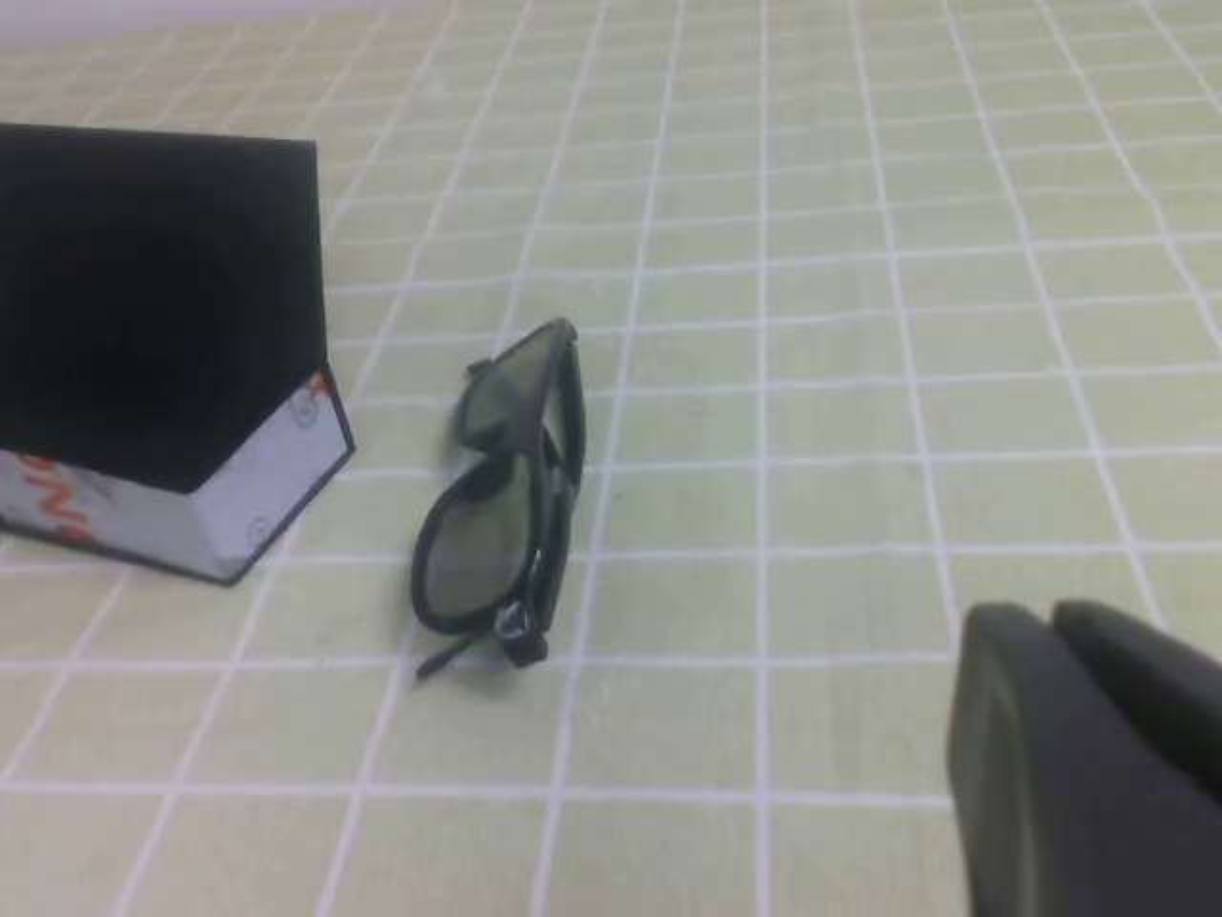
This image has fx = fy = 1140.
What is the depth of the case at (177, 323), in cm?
34.0
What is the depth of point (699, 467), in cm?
35.4
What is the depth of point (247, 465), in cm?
34.4
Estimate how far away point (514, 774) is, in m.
0.277
